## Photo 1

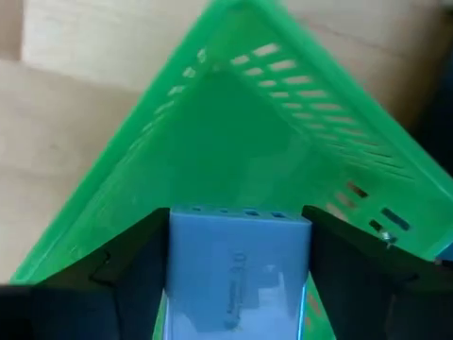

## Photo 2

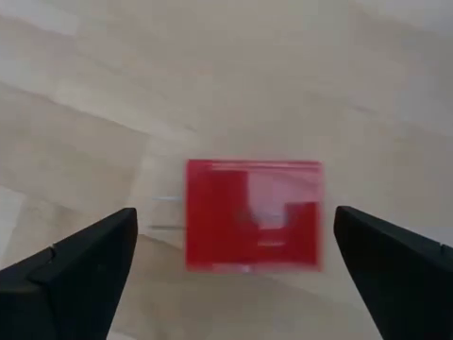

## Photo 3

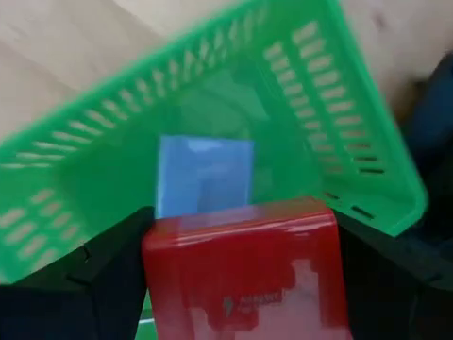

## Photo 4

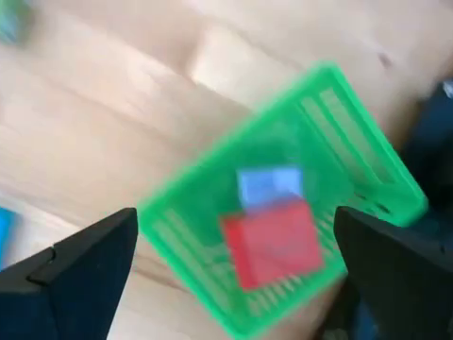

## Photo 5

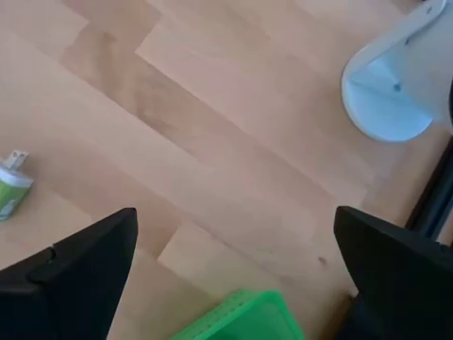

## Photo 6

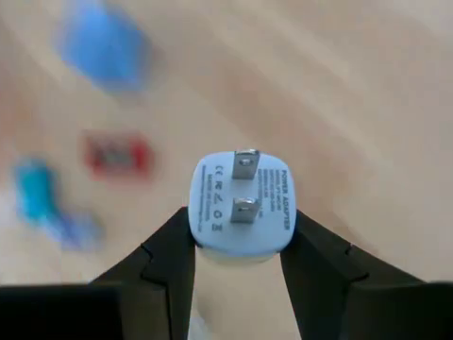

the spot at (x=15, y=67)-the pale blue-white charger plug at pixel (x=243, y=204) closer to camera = the pale blue-white charger plug at pixel (x=243, y=204)
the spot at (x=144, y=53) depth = 11.5 inches
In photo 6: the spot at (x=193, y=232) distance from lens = 3.4 inches
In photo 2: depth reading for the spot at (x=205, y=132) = 5.9 inches
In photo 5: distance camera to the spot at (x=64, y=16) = 10.5 inches
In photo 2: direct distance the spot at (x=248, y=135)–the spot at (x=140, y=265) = 3.2 inches
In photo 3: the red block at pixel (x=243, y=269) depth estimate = 3.1 inches
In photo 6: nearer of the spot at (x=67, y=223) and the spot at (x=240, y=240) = the spot at (x=240, y=240)
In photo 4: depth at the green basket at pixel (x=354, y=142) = 8.5 inches
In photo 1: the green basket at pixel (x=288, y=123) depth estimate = 5.7 inches
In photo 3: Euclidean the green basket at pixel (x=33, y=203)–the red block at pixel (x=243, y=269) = 4.1 inches
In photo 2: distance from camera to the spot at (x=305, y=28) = 6.1 inches
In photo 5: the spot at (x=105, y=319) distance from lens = 3.2 inches
